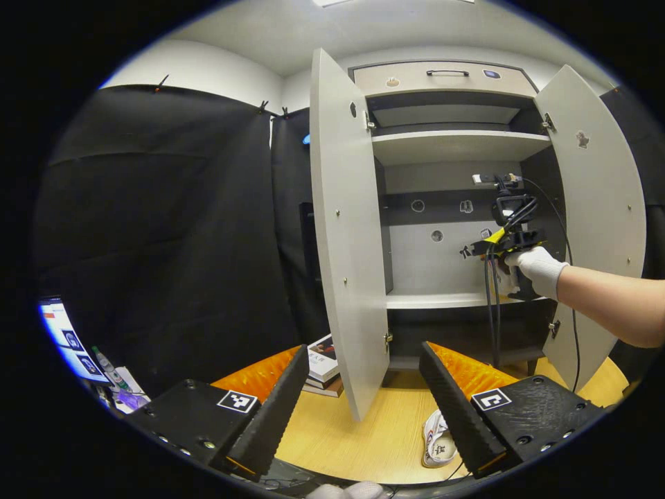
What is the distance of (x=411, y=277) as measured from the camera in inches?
27.09

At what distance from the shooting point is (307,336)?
3.638ft

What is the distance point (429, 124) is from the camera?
1.860 feet

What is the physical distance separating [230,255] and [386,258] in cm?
60.6

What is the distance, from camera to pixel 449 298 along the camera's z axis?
448 millimetres

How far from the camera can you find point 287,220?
1.030m

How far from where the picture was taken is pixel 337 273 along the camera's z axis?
25.7 cm

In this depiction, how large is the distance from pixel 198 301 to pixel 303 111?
44.21 inches

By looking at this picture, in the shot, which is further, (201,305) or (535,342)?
(201,305)

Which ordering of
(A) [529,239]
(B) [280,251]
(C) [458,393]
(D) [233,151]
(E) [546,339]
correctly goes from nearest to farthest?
(C) [458,393], (A) [529,239], (E) [546,339], (D) [233,151], (B) [280,251]

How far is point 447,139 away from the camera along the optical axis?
1.302 ft

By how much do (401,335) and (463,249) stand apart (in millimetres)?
368

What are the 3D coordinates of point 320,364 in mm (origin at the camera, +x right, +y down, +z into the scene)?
(-51, 390, 588)

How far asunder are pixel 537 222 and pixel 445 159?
0.355 m

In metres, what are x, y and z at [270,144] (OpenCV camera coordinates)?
(-0.347, -0.615, 1.012)

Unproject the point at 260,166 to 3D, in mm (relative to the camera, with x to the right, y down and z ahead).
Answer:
(-351, -436, 942)

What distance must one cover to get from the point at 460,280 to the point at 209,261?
0.898m

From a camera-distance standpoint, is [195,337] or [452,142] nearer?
[452,142]

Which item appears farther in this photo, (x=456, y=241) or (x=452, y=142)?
(x=456, y=241)

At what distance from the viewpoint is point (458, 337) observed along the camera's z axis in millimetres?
531

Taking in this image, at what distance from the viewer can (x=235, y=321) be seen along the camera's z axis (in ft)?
2.653

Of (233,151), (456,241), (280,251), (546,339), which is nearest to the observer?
(546,339)

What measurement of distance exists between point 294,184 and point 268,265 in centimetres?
44.6
